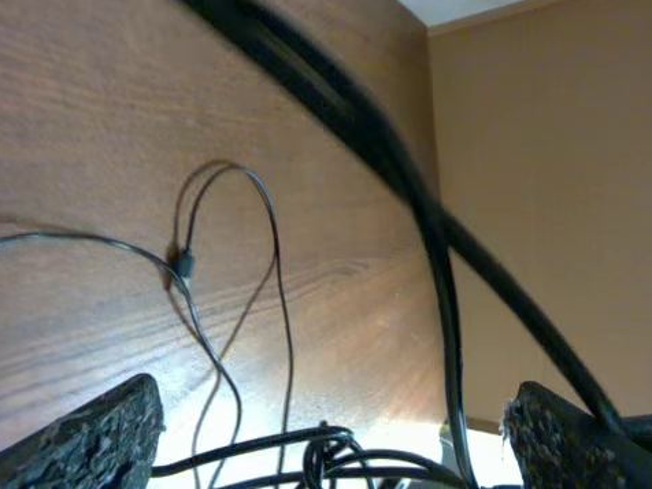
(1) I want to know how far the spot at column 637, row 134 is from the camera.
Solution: 28.4 inches
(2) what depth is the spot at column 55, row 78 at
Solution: 10.6 inches
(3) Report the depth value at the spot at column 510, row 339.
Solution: 34.9 inches
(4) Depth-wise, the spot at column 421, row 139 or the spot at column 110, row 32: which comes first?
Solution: the spot at column 110, row 32
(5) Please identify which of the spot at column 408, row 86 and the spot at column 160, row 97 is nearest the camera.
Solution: the spot at column 160, row 97
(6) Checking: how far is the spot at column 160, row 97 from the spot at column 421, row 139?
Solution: 23.0 inches
